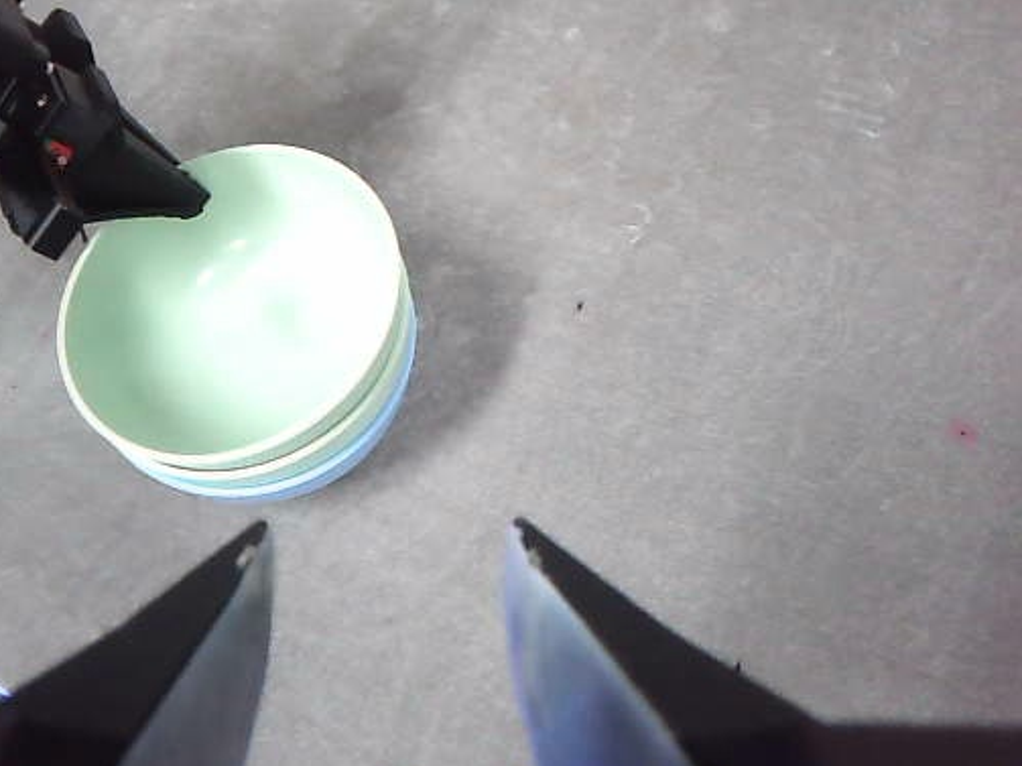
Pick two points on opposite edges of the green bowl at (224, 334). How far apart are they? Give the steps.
Actual size ≈ 13.8 cm
Opposite edges: (92, 424), (379, 201)
Size in the image = √((379 − 92)² + (424 − 201)²) = 363 px
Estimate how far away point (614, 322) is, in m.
0.410
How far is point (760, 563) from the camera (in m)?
0.355
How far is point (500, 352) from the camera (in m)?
0.414
